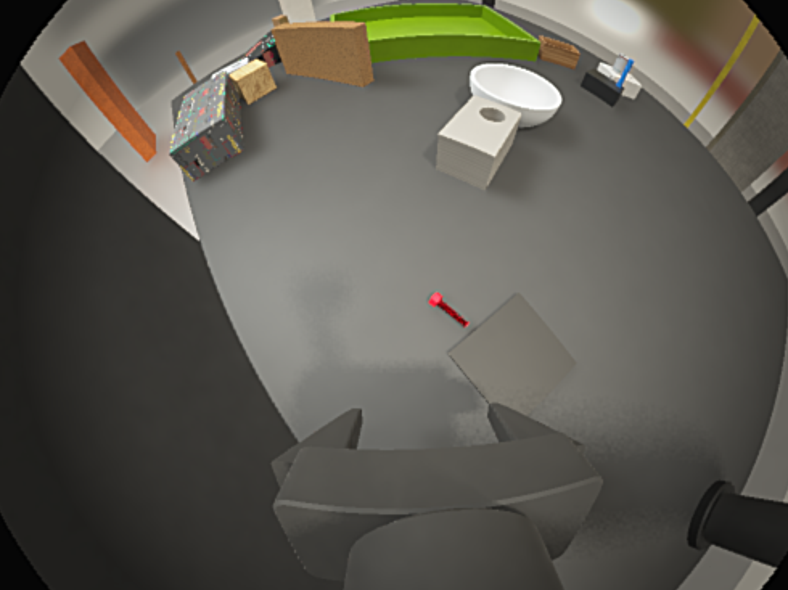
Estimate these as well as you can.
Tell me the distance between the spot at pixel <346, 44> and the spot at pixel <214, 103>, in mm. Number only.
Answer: 184
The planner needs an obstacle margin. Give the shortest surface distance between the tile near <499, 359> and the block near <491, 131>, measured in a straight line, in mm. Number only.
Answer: 103
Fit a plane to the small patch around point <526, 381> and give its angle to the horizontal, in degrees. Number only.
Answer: 0
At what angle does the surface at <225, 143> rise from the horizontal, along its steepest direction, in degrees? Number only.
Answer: 90
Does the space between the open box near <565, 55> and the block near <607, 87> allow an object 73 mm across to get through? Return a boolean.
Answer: False
